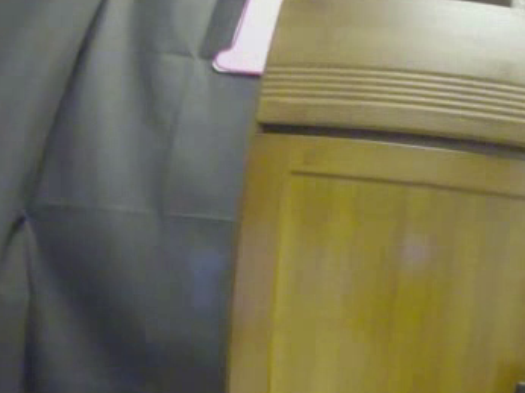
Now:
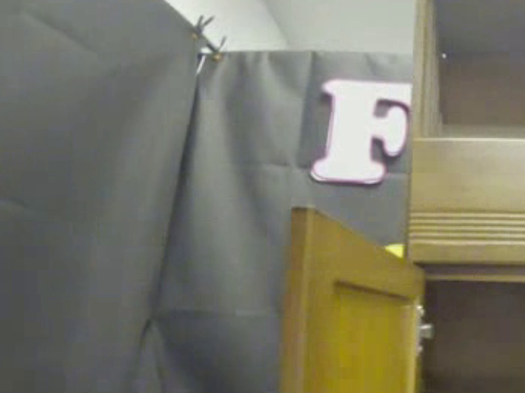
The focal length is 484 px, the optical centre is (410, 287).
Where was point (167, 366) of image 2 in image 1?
[40, 272]
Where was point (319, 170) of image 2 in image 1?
[221, 61]
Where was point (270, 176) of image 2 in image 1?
[169, 66]
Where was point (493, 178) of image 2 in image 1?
[378, 33]
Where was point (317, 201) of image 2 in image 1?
[216, 91]
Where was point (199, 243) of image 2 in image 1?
[84, 138]
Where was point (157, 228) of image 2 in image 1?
[42, 121]
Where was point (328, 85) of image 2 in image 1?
out of view
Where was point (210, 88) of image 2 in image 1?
out of view
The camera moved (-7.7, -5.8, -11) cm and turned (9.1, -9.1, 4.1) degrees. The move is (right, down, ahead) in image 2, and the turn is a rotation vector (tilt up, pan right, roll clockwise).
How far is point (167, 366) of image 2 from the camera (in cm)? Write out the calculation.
Match in image 1: (40, 272)
Lens distortion: too large to triangulate
Depth ≈ 106.0 cm
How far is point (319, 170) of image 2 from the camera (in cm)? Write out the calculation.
Match in image 1: (221, 61)
Lens distortion: too large to triangulate
Depth ≈ 121.5 cm
